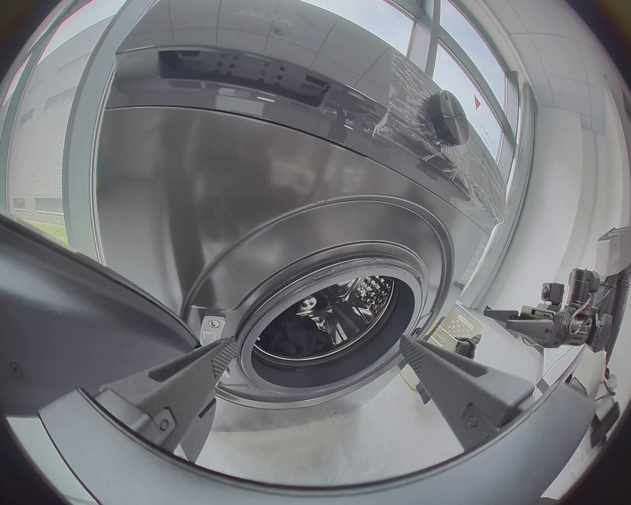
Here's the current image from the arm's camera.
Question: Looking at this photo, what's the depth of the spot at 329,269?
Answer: 0.173 metres

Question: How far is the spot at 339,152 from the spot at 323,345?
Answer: 0.433 metres

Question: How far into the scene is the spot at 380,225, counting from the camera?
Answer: 0.169 metres

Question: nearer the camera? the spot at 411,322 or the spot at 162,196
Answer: The spot at 162,196

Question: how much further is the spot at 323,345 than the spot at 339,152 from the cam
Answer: 0.298 metres

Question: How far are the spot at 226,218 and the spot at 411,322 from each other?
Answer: 0.342 metres

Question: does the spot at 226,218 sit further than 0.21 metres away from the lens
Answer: No

